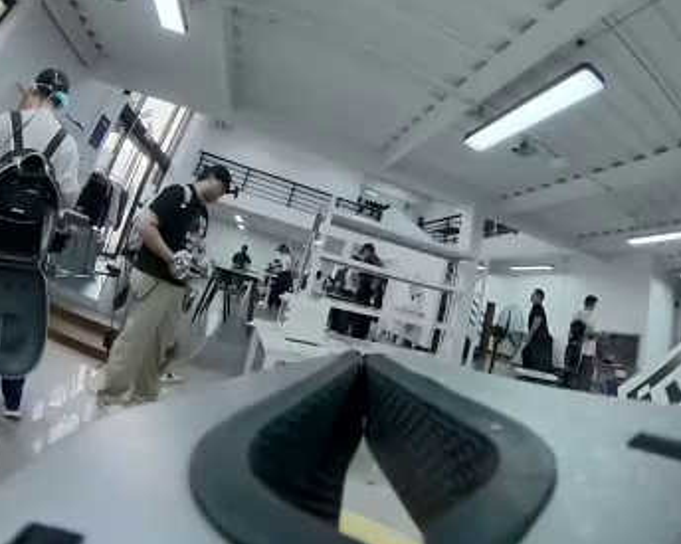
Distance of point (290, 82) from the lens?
That's 2455 millimetres.

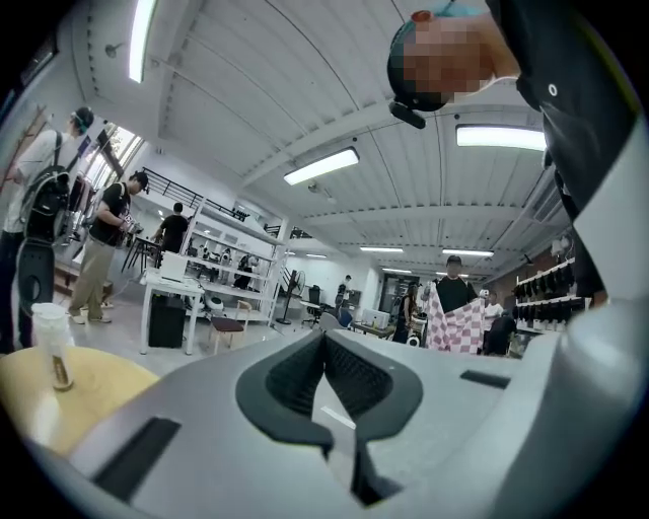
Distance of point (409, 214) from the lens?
That's 2665 millimetres.

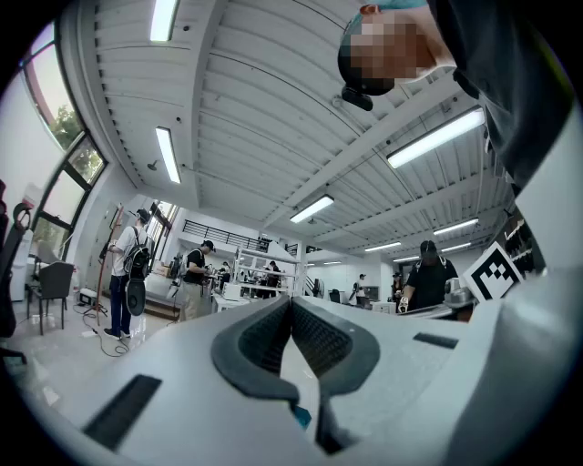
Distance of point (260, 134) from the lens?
That's 1559 millimetres.

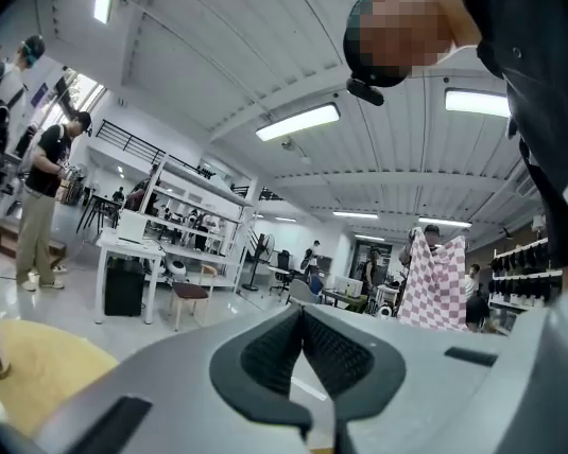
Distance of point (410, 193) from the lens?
That's 2822 millimetres.

